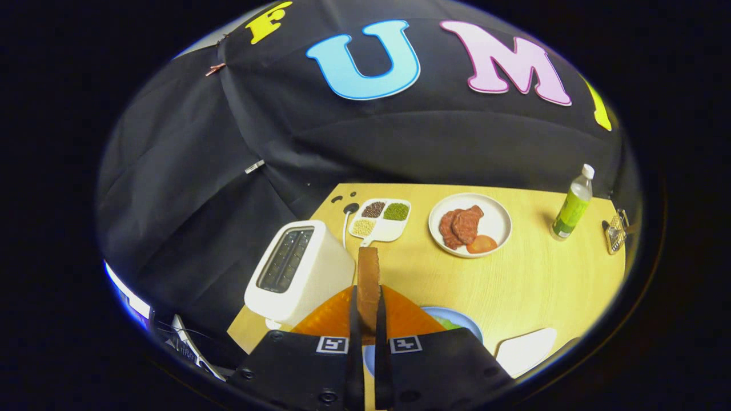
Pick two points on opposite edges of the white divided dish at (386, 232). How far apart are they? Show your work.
Real size ~ 15.7 cm
Edge pixels: (350, 222), (406, 222)
Apparent size = 406 - 350 = 56 px
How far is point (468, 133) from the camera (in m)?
0.429
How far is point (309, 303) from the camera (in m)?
0.235
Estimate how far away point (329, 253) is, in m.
0.310
